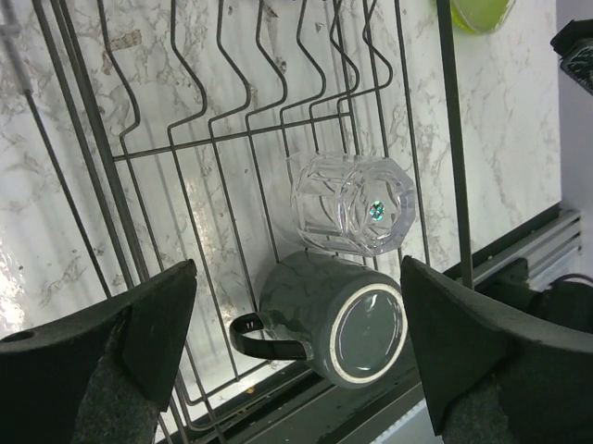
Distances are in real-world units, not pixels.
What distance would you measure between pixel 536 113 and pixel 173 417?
625 millimetres

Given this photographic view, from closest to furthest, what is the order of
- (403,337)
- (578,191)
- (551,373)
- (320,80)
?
(551,373), (403,337), (320,80), (578,191)

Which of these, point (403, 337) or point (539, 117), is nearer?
point (403, 337)

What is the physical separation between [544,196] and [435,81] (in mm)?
323

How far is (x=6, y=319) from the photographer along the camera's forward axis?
23.0cm

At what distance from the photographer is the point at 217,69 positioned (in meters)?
0.28

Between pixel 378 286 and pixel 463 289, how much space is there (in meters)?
0.14

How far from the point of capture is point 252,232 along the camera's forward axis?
316 millimetres

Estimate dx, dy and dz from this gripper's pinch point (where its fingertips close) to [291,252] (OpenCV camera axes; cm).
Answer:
(-0.8, 0.8, 19.1)

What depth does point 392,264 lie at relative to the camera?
415 mm

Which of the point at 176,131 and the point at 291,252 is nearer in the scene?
the point at 176,131

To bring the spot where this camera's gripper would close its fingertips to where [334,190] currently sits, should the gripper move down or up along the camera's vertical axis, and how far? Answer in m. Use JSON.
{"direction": "up", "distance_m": 0.040}

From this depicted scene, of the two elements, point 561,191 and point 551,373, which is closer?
point 551,373

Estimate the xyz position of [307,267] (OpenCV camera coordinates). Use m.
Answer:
(0.004, 0.035, 0.284)

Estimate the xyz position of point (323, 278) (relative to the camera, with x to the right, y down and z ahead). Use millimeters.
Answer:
(16, 39, 257)

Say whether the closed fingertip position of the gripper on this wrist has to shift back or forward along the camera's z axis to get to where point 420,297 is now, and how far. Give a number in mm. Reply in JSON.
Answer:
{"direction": "back", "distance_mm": 26}

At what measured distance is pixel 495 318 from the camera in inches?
3.34

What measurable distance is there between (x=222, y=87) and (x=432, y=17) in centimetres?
27.2

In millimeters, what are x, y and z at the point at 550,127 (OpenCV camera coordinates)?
(402, -156, 580)

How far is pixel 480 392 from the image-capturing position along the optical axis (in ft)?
0.27

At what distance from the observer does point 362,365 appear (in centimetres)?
25.0

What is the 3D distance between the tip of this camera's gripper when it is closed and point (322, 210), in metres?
0.10

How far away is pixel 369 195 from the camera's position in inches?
9.41

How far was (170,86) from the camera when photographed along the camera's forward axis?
267mm

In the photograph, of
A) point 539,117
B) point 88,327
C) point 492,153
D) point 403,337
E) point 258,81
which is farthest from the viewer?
point 539,117

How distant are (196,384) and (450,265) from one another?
1.120 feet

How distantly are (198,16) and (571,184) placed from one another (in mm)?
693
